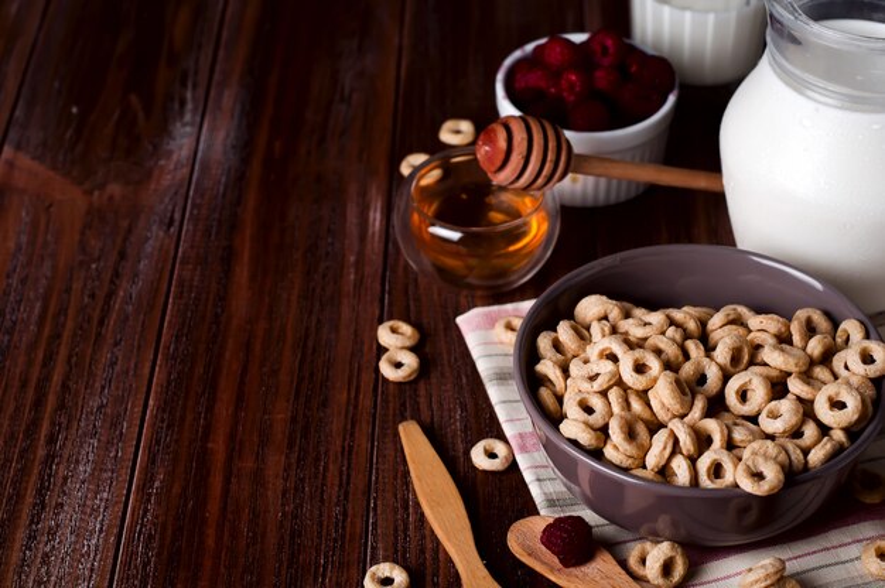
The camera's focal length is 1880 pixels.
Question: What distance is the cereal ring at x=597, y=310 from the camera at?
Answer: 806 mm

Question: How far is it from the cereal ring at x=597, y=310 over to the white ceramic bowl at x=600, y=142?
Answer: 120 mm

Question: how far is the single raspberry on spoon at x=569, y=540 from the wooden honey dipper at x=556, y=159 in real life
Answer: 182 mm

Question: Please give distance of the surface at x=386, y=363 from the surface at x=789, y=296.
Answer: 183 mm

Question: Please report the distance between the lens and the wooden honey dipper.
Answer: 847 mm

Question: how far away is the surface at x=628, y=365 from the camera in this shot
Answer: 768 mm

